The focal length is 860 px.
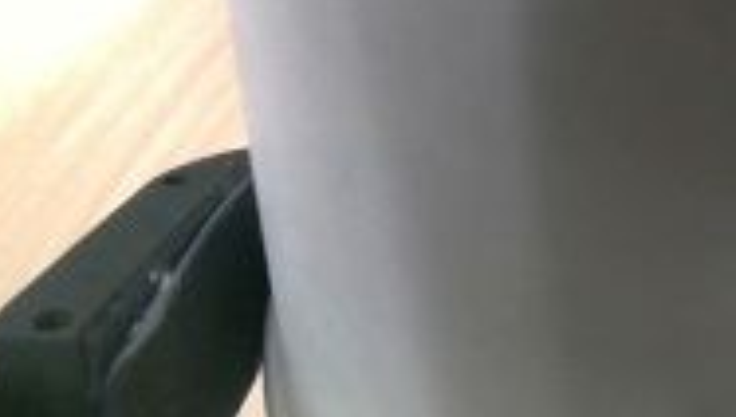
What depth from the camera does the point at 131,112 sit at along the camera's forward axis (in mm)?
342

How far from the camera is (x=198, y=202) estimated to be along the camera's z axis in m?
0.088

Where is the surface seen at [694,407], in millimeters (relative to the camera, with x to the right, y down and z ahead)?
(23, 14, 57)

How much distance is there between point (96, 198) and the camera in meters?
0.331

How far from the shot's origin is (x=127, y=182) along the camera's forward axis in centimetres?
33.2

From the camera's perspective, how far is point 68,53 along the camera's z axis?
35.7 centimetres

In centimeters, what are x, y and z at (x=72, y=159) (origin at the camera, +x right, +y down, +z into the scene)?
(-10.6, -1.9, 33.9)

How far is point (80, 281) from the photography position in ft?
0.255

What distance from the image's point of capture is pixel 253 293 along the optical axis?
0.092 m

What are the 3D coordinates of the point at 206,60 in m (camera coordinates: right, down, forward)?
(-0.060, -0.058, 0.344)

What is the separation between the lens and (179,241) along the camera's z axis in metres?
0.082

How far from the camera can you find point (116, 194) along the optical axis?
331 millimetres
